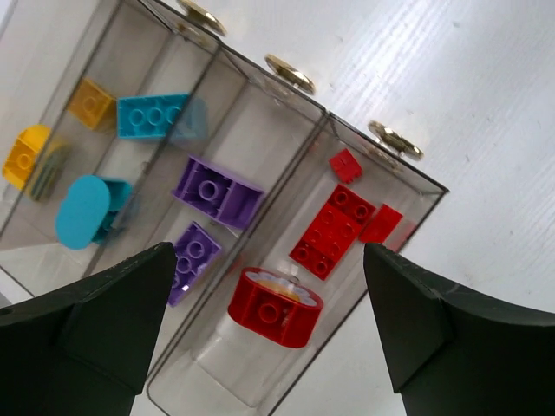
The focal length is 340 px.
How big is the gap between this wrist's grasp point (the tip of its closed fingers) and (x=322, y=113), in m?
0.094

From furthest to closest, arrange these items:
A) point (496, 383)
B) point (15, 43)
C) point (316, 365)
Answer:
point (15, 43) > point (316, 365) > point (496, 383)

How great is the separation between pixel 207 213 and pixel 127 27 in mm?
190

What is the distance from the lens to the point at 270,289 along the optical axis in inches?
9.00

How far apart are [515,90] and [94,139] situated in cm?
31.7

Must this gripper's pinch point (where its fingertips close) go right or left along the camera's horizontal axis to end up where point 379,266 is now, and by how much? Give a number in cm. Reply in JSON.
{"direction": "right", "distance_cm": 4.2}

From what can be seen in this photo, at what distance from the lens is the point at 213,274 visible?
279mm

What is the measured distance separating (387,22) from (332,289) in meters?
0.199

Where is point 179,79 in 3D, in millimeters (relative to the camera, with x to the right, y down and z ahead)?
(-83, -111, 280)

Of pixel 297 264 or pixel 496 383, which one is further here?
pixel 297 264

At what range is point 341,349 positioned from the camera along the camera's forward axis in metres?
0.261

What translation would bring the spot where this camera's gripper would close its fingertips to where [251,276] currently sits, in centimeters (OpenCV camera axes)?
(-1.4, 2.8, 9.1)

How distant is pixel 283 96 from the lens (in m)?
0.232

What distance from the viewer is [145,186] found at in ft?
0.766

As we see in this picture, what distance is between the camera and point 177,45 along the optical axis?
0.915 feet

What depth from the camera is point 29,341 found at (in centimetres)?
6.4

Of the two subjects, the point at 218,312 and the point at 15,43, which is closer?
the point at 218,312

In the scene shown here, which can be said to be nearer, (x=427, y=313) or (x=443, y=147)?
(x=427, y=313)

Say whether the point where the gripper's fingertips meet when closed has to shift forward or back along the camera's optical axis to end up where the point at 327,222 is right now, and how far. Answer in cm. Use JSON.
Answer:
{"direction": "forward", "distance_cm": 8.8}

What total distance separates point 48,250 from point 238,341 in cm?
19.4

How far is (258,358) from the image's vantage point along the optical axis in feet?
0.904

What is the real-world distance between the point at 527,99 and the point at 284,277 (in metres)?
0.210

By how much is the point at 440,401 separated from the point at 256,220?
14.4 cm

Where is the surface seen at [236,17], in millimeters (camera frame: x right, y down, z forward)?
(-35, -155, 268)

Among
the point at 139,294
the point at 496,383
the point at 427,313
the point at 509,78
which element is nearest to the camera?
the point at 496,383

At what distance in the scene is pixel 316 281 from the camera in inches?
10.32

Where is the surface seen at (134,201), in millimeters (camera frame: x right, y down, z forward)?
(-99, -8, 231)
